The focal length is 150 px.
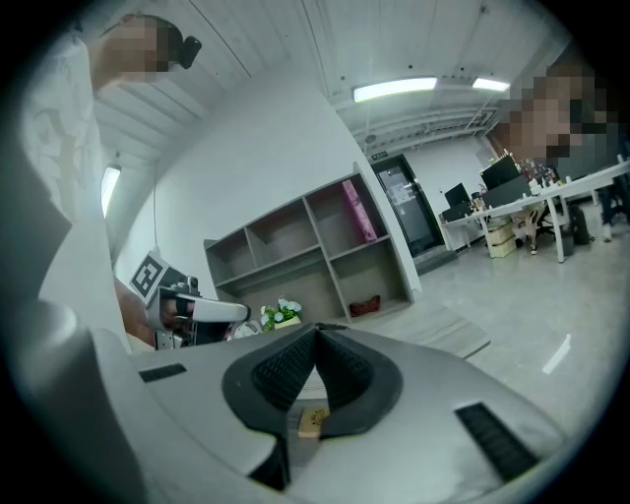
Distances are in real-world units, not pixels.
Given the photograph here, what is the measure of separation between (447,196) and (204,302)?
365.5 centimetres

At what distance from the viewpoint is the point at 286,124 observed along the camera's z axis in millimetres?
771

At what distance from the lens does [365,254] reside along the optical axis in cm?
66.7

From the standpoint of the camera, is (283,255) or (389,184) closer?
(283,255)

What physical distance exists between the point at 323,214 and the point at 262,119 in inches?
33.79

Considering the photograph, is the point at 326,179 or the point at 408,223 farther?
the point at 408,223

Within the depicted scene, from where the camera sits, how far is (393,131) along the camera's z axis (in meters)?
2.266

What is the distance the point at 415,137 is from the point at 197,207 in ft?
14.012

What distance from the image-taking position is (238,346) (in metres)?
0.063

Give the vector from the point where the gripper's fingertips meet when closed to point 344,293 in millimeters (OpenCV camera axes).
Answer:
(142, 161, 577)

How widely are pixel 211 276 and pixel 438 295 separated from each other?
8.306 feet

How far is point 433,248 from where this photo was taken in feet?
9.503

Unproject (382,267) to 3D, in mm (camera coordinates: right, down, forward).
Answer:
(307, 84, 648)

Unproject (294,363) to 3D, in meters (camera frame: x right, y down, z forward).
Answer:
(-0.012, 0.066, 0.073)

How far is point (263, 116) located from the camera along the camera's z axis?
81.7cm

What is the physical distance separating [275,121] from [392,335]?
1.288 metres

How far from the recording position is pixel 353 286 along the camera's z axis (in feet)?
2.216

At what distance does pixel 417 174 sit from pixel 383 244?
3.636 metres

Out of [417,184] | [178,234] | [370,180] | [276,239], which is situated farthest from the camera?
[417,184]

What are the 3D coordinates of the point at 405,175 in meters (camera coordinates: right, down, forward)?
(2.151, -1.768, 3.053)

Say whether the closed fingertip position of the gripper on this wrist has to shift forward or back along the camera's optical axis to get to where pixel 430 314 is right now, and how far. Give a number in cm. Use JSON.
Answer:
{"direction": "forward", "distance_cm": 27.3}

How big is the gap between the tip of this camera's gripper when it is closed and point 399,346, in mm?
66

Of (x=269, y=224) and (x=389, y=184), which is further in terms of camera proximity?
(x=389, y=184)

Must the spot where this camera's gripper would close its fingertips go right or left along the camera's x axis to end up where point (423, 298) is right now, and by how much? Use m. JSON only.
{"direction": "right", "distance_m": 0.431}

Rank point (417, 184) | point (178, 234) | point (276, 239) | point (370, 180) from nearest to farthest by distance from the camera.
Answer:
point (370, 180), point (276, 239), point (178, 234), point (417, 184)

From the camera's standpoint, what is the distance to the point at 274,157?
778 millimetres

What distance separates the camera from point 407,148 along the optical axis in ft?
9.436
